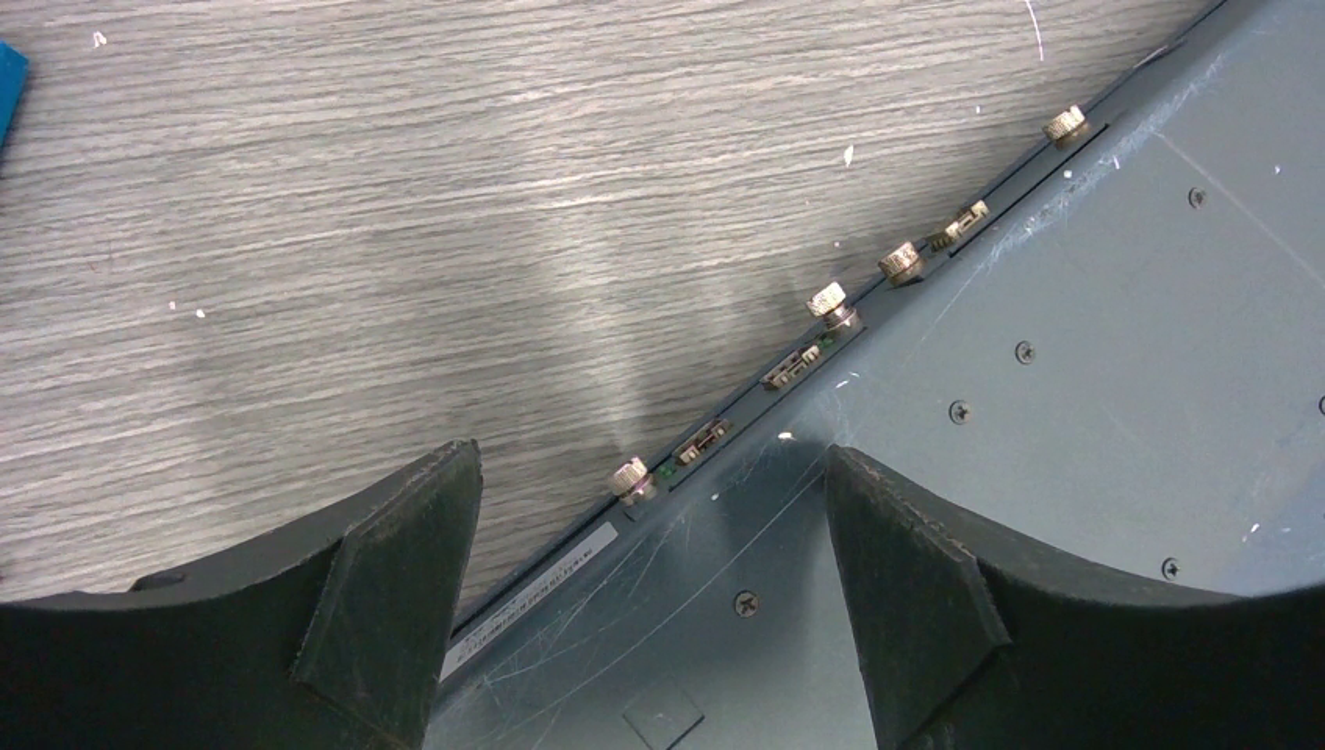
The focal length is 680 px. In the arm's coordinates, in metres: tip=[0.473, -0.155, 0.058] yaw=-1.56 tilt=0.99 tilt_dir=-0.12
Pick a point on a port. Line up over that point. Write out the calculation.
Port: at (710, 433)
Spot straight below the gripper: (639, 458)
Offset right in the image ≈ 0.017 m
Offset up in the image ≈ 0.006 m
Image right, in the arm's axes = (cos(yaw), sin(yaw)) = (cos(-1.56), sin(-1.56)) = (0.011, -1.000)
Image up, in the arm's axes = (-sin(yaw), cos(yaw)) = (1.000, 0.011)
Move = offset right * image right + offset up * image up = 0.017 * (0.011, -1.000) + 0.006 * (1.000, 0.011) = (0.006, -0.017) m
Goal = tip + move = (0.473, -0.155) + (0.006, -0.017) = (0.479, -0.172) m
Length of the move = sqrt(0.006^2 + (-0.017)^2) = 0.018 m
Lined up before moving (within 0.02 m)? 0.018 < 0.02, so yes
